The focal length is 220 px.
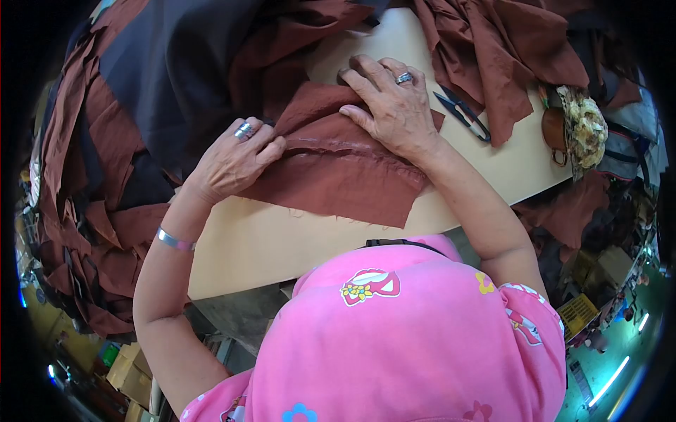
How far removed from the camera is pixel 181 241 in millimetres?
193

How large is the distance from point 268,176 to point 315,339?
0.196 meters

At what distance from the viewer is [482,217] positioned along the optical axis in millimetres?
219

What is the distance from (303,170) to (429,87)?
0.627 feet

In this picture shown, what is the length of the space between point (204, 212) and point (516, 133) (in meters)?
0.443

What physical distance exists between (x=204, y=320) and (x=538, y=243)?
2.634 metres

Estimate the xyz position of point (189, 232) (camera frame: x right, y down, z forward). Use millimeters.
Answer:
(-180, 12, 199)

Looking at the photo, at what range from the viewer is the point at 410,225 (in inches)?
11.75

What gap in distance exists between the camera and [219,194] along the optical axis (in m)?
0.214

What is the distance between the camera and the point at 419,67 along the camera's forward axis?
199 millimetres

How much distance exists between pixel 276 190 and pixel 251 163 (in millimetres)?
71

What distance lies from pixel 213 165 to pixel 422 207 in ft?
0.875

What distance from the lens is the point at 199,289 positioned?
0.352 m

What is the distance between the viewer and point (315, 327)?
0.575 feet

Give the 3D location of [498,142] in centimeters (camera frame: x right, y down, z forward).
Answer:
(20.7, -10.7, 22.4)

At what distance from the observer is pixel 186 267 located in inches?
7.98

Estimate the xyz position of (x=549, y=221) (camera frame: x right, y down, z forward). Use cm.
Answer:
(56.3, 0.2, 39.6)

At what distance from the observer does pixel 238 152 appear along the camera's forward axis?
189 mm
